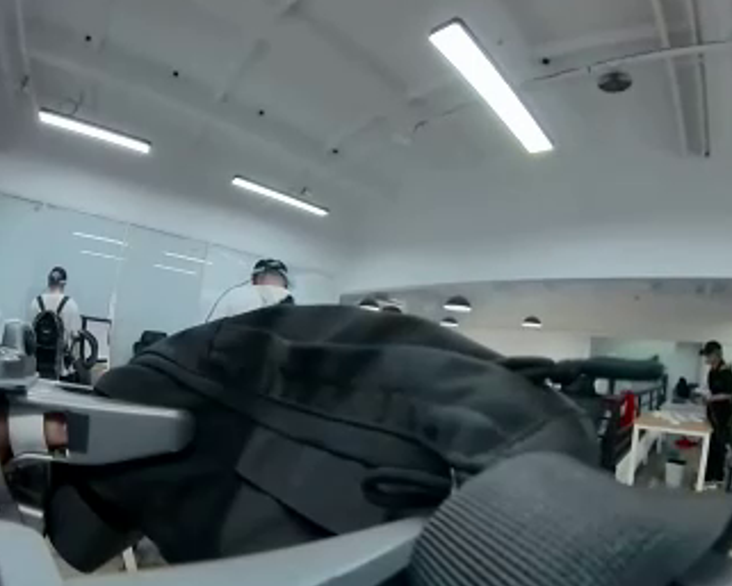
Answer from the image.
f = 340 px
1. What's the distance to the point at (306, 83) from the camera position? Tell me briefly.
The z-distance from the camera to the point at (306, 83) is 3.571 metres.
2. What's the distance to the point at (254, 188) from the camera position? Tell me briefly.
The z-distance from the camera to the point at (254, 188) is 4.209 metres.
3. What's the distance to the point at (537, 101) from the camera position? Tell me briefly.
The z-distance from the camera to the point at (537, 101) is 2.760 metres.
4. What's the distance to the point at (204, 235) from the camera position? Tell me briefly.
The z-distance from the camera to the point at (204, 235) is 5.126 metres.
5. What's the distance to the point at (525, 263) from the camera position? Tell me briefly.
The z-distance from the camera to the point at (525, 263) is 3.447 metres.
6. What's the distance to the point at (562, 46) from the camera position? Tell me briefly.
The z-distance from the camera to the point at (562, 46) is 2.119 metres.
